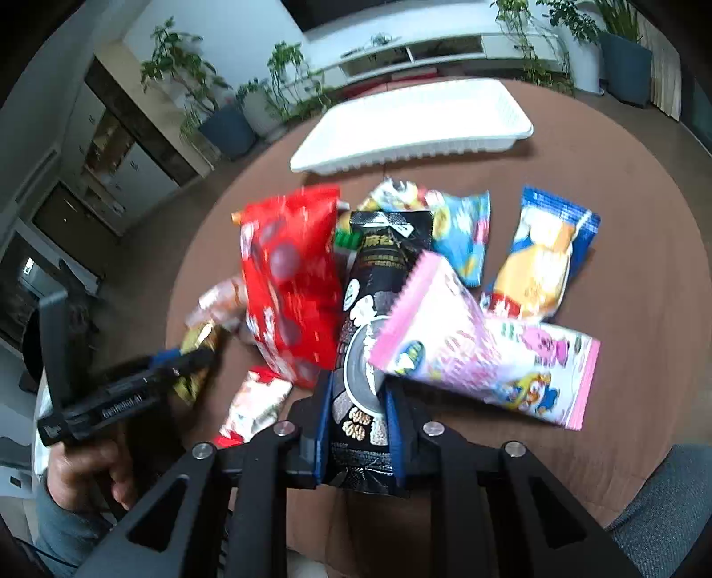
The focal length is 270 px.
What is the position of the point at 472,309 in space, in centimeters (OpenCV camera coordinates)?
(4.8, 0.1, 10.8)

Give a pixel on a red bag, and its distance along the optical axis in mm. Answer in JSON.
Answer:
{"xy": [289, 285], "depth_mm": 133}

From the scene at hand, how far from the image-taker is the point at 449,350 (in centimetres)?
10.1

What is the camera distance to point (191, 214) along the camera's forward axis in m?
2.07

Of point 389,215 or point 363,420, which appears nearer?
point 363,420

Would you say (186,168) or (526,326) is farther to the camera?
(186,168)

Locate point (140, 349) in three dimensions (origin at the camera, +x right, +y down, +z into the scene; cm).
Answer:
(-151.8, 28.6, 145.1)

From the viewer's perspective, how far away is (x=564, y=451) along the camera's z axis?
9.4cm

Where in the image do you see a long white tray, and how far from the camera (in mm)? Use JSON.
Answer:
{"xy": [414, 129], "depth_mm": 287}

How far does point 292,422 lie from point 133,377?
6.92 inches

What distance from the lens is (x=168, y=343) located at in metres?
0.28

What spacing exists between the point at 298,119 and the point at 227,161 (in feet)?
3.53

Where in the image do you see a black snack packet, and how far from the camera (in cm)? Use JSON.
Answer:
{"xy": [383, 267], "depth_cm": 11.7}

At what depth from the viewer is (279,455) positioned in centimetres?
6.8

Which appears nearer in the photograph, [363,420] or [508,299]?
[363,420]

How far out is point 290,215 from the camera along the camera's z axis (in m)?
0.13

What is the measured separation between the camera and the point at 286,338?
5.66 inches

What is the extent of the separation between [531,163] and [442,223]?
0.14 m

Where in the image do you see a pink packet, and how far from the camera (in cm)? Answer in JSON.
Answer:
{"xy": [490, 360], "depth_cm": 10.2}

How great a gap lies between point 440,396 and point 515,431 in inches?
1.81

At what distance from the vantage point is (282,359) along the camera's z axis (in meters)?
0.15
